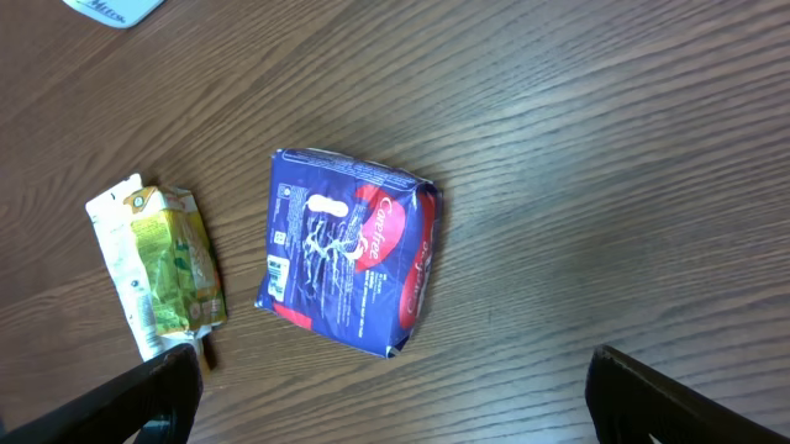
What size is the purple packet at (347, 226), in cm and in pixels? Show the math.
True size ~ 12.5 cm
Opposite edges: (321, 333), (364, 162)
Apparent size = sqrt((364 - 321)**2 + (333 - 162)**2) = 176 px
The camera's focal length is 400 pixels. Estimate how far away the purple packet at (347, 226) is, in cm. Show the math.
Distance = focal length * true size / apparent size = 400 * 12.5 / 176 = 28.4 cm
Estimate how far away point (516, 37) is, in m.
0.276
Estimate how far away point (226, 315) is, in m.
0.392
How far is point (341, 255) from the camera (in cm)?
27.1
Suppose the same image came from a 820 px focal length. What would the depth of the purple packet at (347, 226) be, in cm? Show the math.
Distance = focal length * true size / apparent size = 820 * 12.5 / 176 = 58.2 cm
